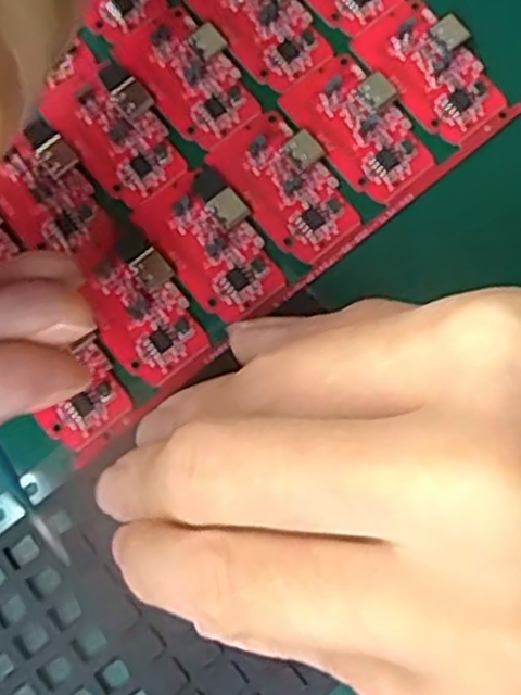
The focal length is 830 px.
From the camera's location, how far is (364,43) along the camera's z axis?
0.20 metres

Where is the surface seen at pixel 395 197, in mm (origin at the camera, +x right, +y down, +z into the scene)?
(31, -35, 191)

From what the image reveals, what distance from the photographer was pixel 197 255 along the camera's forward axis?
192 mm

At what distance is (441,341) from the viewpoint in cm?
11.9

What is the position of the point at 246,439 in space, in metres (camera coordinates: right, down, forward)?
(-0.002, 0.014, 0.126)

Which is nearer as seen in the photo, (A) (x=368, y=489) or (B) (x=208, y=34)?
(A) (x=368, y=489)

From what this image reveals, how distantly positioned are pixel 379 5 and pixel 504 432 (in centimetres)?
13.3

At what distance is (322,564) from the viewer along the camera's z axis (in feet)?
0.39

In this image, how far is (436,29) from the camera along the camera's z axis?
196 millimetres

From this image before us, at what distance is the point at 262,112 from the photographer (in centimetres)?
19.8

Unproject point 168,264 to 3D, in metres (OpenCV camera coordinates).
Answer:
(-0.021, -0.019, 0.191)

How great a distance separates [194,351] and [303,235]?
0.04m

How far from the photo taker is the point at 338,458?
4.61 inches

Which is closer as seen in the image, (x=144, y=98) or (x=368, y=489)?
(x=368, y=489)

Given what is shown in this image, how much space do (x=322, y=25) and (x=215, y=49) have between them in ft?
0.09

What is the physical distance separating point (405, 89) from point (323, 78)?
0.02 meters

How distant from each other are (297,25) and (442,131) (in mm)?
44

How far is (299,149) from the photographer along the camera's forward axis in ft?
0.63

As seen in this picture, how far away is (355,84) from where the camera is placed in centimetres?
19.7
